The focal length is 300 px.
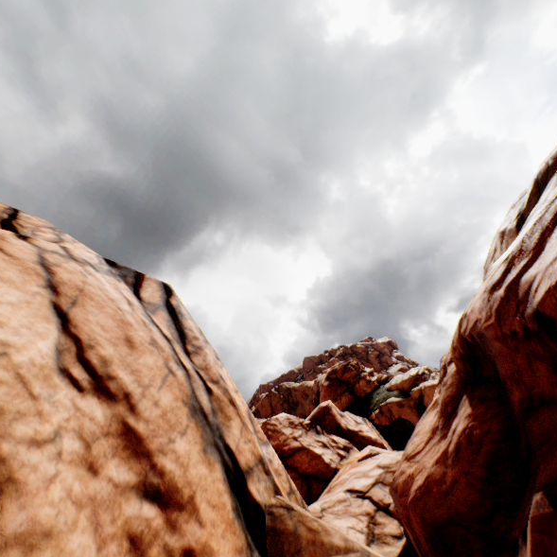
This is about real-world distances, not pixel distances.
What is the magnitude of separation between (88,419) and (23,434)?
55.4 inches

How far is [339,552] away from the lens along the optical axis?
8014mm

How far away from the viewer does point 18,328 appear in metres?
5.05

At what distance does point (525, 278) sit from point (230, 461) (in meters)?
8.59

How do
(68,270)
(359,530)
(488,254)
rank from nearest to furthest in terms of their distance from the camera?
(68,270)
(359,530)
(488,254)

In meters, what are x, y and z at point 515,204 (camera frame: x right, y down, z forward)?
(10.72, -3.35, 13.78)

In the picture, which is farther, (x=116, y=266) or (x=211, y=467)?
(x=116, y=266)

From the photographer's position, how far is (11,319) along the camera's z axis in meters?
5.03

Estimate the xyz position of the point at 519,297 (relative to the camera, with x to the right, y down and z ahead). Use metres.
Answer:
(4.48, 0.35, 5.72)

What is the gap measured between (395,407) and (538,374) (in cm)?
4606

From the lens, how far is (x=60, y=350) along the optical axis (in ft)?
18.7

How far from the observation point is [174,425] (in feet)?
25.1

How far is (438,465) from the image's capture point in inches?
318

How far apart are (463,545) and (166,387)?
25.1 feet

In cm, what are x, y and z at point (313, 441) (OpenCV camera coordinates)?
(259, 1221, 2313)

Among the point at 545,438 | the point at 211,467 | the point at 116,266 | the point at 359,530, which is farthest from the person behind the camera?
the point at 359,530

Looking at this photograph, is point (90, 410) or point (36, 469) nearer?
point (36, 469)

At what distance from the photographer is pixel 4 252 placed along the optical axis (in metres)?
5.98

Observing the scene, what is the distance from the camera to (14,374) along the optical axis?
454 cm

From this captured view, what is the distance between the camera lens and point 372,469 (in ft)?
49.6

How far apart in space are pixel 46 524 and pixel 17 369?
2.16m

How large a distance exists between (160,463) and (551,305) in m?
7.82

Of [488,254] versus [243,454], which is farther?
[488,254]
